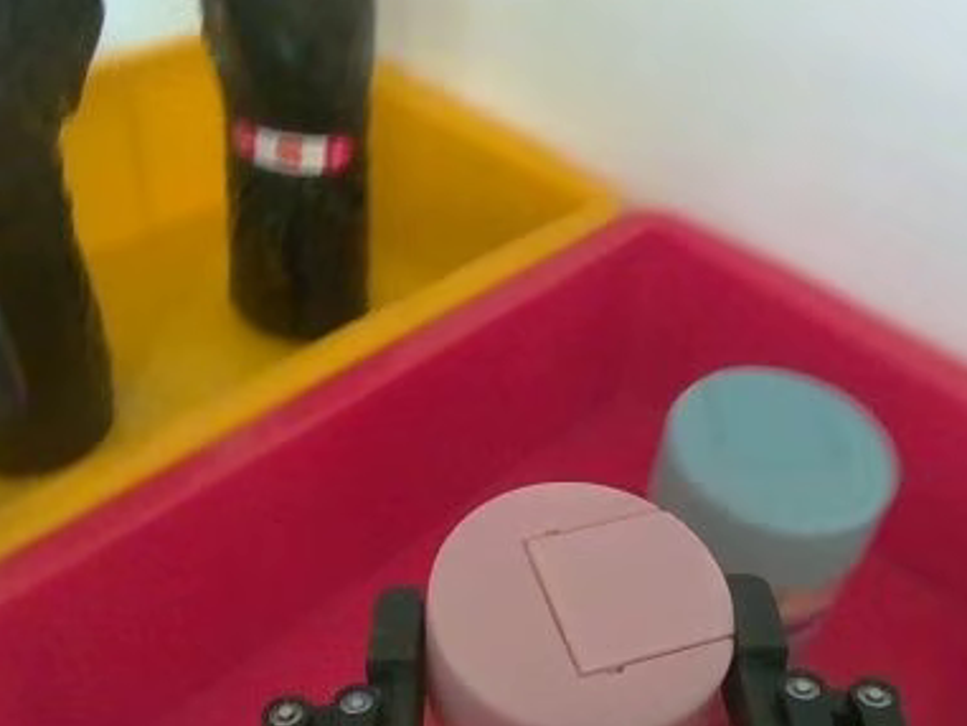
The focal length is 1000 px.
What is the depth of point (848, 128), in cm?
26.9
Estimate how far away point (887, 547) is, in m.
0.289
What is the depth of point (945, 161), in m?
0.257
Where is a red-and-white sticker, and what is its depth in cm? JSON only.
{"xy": [290, 153], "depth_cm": 29.0}
